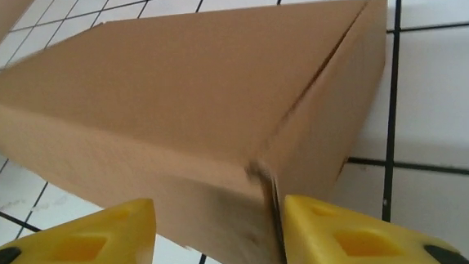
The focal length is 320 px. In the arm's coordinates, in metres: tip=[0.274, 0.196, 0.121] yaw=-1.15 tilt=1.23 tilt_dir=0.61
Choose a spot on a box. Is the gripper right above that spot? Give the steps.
Box: pixel (171, 84)
Spot straight below the gripper: (244, 233)
Offset right in the image ≈ -0.028 m
Offset up in the image ≈ 0.072 m
Image right, in the arm's axes = (cos(yaw), sin(yaw)) = (cos(-1.15), sin(-1.15)) = (0.408, -0.913)
Image up, in the arm's axes = (-sin(yaw), cos(yaw)) = (0.913, 0.408)
Move = offset right * image right + offset up * image up = -0.028 * (0.408, -0.913) + 0.072 * (0.913, 0.408) = (0.054, 0.055) m
New position = tip + move = (0.274, 0.196) + (0.054, 0.055) = (0.328, 0.251) m
Distance to move = sqrt(0.054^2 + 0.055^2) = 0.077 m
Lined up (within 0.02 m)? 0.077 >= 0.02, so no
